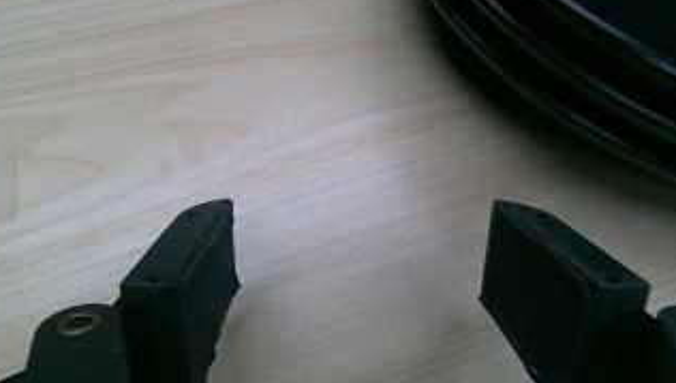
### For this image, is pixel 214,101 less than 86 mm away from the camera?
nope

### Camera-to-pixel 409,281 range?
119 mm

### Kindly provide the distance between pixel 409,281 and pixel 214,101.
80 mm

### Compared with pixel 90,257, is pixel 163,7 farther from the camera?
yep

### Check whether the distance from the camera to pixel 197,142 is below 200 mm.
yep

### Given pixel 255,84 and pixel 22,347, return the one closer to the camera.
pixel 22,347

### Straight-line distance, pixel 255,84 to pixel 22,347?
96 mm

